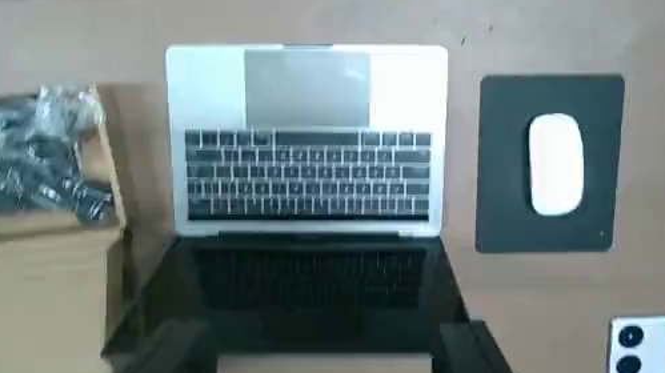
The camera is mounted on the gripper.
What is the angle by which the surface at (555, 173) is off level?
Roughly 4 deg
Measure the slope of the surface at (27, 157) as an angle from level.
Roughly 21 deg
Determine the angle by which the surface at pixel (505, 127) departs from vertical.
Roughly 89 deg
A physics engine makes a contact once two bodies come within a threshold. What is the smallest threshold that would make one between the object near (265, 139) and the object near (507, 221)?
Roughly 1.5 inches
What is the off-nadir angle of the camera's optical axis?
Roughly 12 deg
